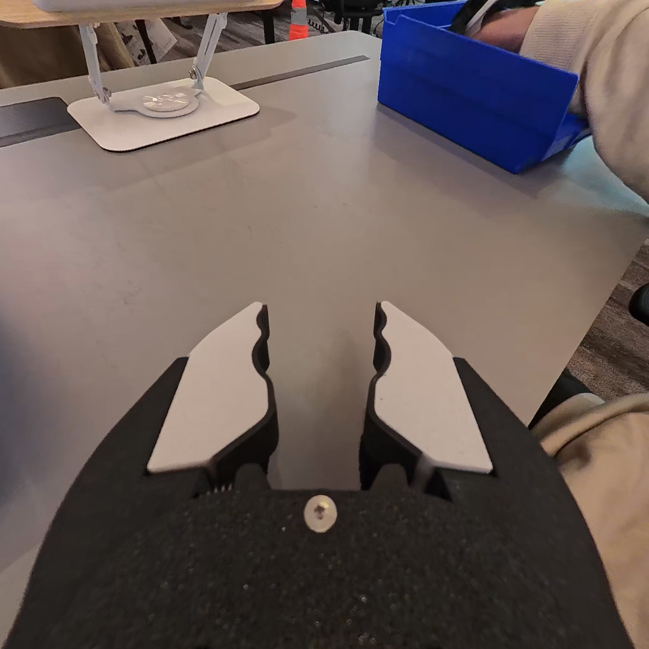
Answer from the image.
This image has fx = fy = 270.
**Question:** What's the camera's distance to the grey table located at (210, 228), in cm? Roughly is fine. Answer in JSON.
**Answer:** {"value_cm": 27}

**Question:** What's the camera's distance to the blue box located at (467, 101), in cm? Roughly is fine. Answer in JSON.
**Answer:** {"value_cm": 35}

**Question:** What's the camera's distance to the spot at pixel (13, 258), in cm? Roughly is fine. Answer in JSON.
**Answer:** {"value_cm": 23}

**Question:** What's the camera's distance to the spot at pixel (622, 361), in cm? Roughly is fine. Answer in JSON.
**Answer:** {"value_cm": 107}

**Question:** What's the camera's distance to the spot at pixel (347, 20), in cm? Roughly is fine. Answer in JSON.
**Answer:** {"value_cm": 244}

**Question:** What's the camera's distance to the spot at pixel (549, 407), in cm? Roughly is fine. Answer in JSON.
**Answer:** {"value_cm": 33}

